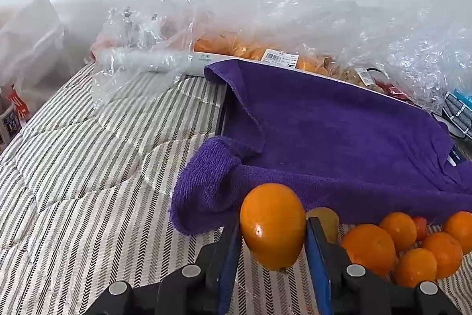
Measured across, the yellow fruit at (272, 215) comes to 2.9cm.
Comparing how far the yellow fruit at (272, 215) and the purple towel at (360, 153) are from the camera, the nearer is the yellow fruit.
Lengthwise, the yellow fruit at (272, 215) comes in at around 4.0cm.
